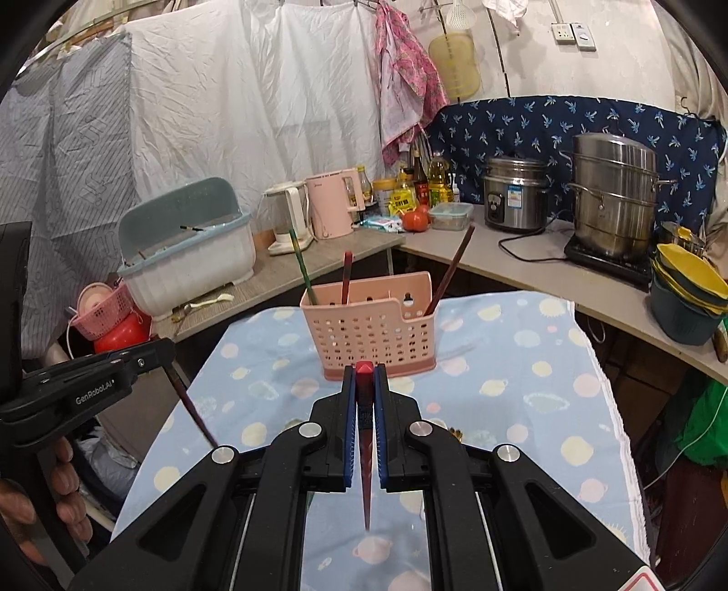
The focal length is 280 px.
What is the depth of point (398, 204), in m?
1.070
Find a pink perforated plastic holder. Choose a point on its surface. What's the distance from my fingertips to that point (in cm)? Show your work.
Where the fingertips would meet: pixel (368, 383), depth ≈ 12.9 cm
Pink perforated plastic holder: pixel (382, 325), depth ≈ 39.6 cm
Forward = object depth - fingertip depth = 39.6 - 12.9 = 26.7 cm
Right of the fingertips ≈ 2.2 cm
Down from the fingertips ≈ -0.9 cm
Distance = √(forward² + right² + down²) = √(26.7² + 2.2² + (-0.9)²) = 26.8 cm
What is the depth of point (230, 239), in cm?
66.9
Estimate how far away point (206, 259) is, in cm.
64.7
